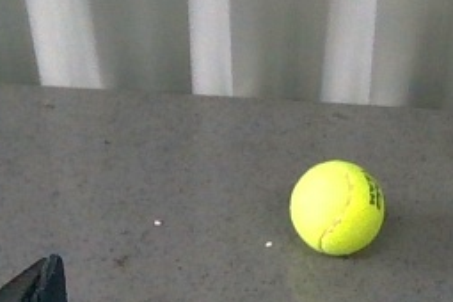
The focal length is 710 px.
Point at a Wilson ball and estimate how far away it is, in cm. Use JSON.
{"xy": [334, 199], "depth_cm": 48.8}
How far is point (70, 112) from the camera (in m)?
0.677
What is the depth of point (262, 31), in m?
0.693
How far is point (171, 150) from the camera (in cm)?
63.0
